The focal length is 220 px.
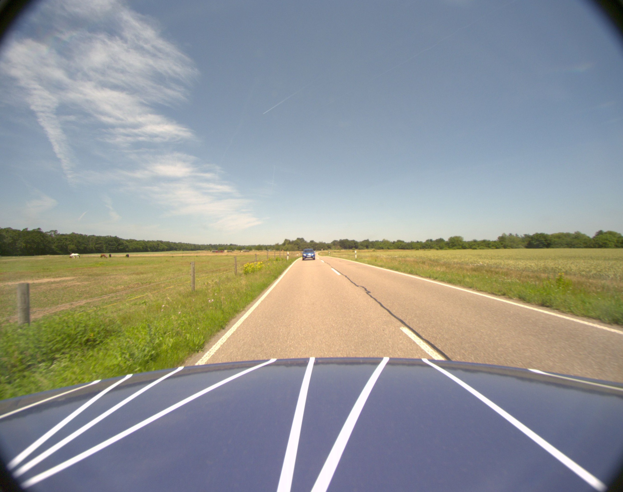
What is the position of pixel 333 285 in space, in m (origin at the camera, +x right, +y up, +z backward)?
(0.88, -1.57, -9.36)

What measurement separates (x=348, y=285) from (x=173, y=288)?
375 inches

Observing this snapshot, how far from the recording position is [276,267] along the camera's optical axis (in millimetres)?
17456

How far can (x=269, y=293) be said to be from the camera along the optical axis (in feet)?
26.8

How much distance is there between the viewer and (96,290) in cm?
1252

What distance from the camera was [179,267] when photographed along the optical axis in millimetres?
24719

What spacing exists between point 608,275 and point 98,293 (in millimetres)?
25488

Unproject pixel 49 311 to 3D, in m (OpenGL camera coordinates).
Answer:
(-10.34, -2.49, -8.59)

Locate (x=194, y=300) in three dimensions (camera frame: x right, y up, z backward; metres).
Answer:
(-4.16, -1.83, -7.73)

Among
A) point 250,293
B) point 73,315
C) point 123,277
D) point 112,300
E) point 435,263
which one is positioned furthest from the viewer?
point 435,263

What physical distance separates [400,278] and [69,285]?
2086 centimetres

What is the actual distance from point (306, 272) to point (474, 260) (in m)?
15.4

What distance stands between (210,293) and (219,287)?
4.81ft

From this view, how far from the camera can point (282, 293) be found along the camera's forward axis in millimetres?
8138

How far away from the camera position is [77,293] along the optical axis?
1183cm

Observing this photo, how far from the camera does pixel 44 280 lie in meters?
17.4

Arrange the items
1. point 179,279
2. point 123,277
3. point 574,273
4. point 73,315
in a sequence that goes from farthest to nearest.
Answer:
point 123,277 → point 179,279 → point 574,273 → point 73,315

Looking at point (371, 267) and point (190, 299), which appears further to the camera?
point (371, 267)

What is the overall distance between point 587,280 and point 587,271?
78 cm

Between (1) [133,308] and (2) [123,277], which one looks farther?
(2) [123,277]

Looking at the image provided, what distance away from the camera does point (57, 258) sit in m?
58.7

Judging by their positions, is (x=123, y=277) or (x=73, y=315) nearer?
(x=73, y=315)

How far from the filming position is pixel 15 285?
50.0 feet
